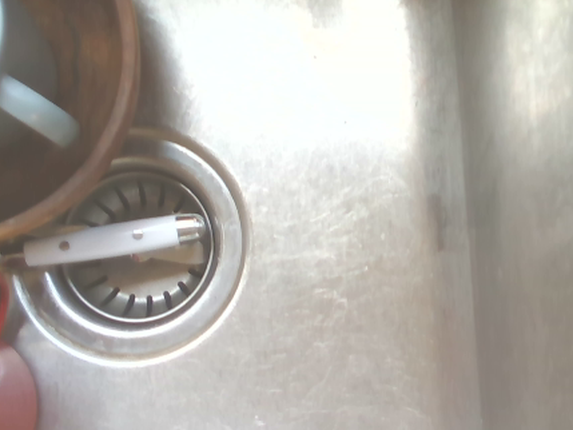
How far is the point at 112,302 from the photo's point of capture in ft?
1.407

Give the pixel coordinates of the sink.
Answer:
(339, 321)

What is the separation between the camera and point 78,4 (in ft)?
1.325

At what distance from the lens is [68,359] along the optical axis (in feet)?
1.386

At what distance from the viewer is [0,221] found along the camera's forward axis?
0.408 meters

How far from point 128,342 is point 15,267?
0.069 m

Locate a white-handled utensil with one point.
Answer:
(115, 238)

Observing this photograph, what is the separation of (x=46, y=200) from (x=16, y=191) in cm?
4.5

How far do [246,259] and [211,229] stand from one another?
2.4 centimetres

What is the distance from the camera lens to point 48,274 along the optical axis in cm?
42.5

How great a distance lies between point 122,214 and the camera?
1.414 ft

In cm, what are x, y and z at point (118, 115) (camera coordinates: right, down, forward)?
(-7.6, -4.5, 37.4)

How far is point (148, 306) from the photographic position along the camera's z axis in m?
0.427

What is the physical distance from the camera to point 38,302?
0.426 metres

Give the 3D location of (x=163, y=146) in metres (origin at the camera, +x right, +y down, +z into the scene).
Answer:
(-0.064, -0.036, 0.430)

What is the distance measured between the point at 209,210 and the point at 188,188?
0.016 m
